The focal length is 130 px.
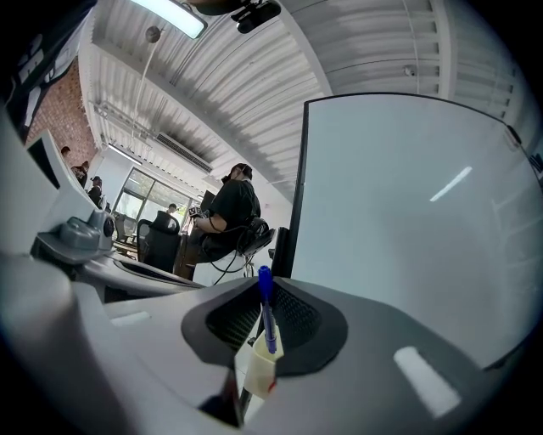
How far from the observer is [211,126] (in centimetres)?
172.3

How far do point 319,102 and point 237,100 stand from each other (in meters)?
1.644

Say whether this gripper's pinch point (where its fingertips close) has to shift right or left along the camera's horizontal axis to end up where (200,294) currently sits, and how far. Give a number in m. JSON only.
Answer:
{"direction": "left", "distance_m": 0.037}

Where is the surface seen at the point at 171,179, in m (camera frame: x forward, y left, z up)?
(3.704, 3.466, 1.249)

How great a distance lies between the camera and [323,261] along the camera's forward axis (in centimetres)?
21.8

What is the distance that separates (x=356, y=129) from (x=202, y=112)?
2.291 m

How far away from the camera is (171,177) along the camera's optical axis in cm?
370.4

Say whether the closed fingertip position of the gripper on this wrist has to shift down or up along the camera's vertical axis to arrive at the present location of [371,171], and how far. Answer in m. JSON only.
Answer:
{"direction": "up", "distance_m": 0.153}

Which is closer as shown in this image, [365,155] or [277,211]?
[365,155]

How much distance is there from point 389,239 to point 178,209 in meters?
5.394

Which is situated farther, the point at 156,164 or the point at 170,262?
the point at 156,164

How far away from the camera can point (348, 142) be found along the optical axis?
0.288 meters

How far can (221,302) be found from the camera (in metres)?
0.062

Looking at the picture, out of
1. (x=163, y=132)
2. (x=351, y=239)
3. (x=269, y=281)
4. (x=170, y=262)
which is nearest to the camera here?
(x=269, y=281)

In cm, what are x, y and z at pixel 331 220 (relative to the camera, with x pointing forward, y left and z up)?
(24.0, -11.8, -1.0)

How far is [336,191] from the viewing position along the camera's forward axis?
257 mm

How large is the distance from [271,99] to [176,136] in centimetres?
214.0

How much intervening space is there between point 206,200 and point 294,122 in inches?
65.42

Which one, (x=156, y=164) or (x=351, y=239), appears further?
(x=156, y=164)

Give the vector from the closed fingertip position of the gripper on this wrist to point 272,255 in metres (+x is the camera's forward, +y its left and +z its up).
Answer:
(0.155, -0.009, -0.030)

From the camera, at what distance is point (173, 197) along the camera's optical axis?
13.073ft

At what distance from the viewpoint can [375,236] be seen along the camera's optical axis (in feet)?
0.631

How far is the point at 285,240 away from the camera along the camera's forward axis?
25.8 cm

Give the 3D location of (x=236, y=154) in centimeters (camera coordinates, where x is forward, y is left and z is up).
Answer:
(223.9, 66.8, 116.1)

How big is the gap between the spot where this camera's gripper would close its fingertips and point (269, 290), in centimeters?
1.4

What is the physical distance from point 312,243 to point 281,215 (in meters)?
3.575

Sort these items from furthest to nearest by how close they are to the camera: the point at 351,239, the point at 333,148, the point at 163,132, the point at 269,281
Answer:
1. the point at 163,132
2. the point at 333,148
3. the point at 351,239
4. the point at 269,281
